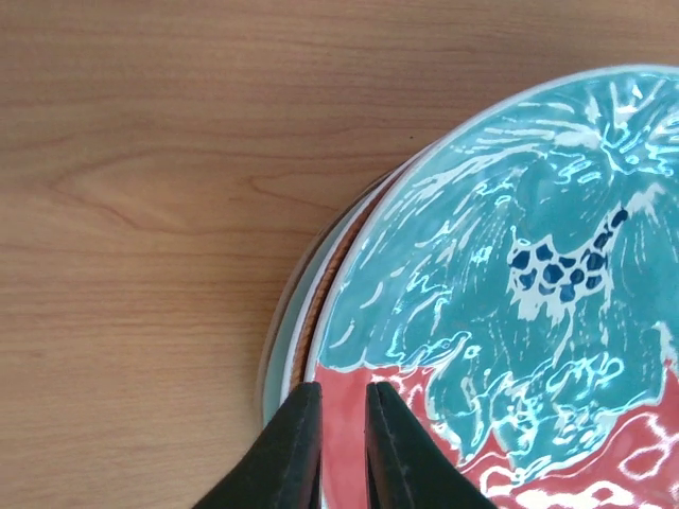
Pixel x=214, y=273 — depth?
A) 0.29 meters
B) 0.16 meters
B
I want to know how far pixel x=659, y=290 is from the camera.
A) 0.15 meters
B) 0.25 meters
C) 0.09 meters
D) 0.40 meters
A
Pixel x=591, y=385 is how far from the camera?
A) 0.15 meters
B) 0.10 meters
A
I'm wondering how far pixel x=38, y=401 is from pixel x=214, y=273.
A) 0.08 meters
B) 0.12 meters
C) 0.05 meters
A
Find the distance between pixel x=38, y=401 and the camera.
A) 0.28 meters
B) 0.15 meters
B
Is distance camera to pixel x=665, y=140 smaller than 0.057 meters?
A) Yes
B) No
B
